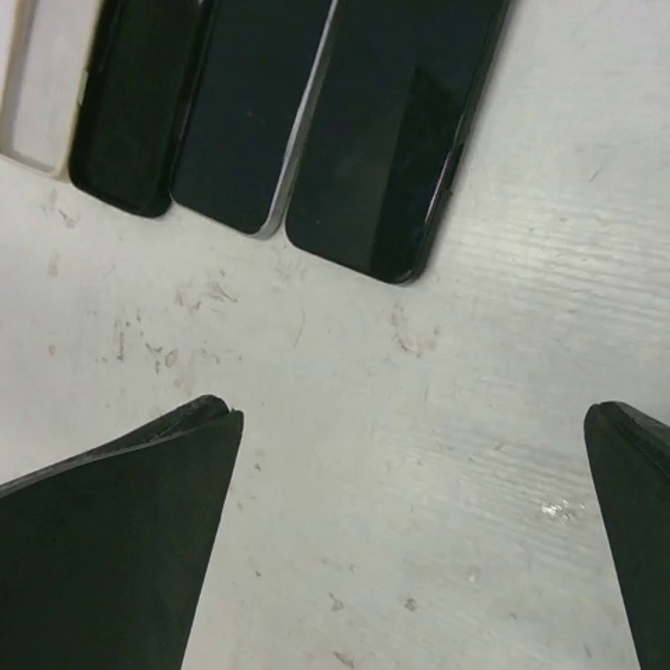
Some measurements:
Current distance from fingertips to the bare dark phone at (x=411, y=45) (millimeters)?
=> Distance is 161 millimetres.
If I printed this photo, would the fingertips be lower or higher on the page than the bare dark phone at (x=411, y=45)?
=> In the photo, the fingertips appear lower than the bare dark phone at (x=411, y=45).
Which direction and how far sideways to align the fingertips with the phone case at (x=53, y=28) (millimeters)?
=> From here, 212 millimetres left.
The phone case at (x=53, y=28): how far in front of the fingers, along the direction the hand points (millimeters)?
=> About 282 millimetres.
